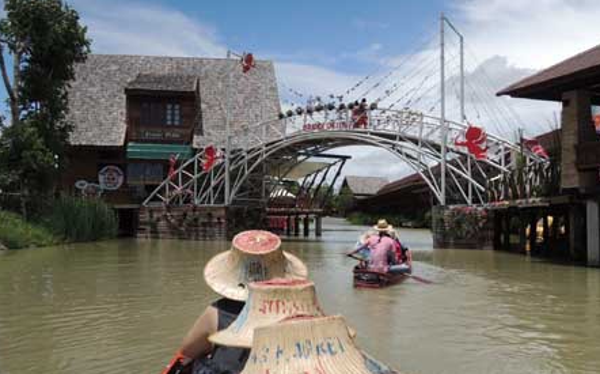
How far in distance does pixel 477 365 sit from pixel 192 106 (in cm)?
3284

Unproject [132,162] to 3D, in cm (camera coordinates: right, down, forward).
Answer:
(-1011, -147, 3698)

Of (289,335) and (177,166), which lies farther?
(177,166)

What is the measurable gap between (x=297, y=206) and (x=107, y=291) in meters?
29.1

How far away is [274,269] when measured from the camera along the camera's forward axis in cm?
496

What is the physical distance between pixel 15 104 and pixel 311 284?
88.1 ft

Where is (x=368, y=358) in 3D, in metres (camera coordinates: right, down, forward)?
(0.37, 0.92, 3.32)

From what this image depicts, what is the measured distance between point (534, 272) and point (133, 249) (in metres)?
15.7

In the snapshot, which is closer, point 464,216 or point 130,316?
point 130,316

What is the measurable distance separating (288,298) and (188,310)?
6.73 metres

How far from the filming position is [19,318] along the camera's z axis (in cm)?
914

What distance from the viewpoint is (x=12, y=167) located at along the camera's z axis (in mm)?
26284

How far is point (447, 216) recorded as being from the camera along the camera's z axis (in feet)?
81.5

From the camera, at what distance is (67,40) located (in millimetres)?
27505

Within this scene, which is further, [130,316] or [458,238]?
[458,238]

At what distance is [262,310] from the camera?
12.2 ft

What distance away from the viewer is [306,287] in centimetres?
373

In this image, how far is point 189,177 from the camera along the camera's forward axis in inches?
1453

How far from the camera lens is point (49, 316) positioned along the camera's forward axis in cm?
935

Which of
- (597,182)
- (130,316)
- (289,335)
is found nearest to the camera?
(289,335)

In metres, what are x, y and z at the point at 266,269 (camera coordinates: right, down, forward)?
(-0.27, 0.66, 4.93)

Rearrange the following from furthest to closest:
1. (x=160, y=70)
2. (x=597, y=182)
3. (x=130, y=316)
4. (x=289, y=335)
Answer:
(x=160, y=70), (x=597, y=182), (x=130, y=316), (x=289, y=335)

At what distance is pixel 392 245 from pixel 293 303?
419 inches
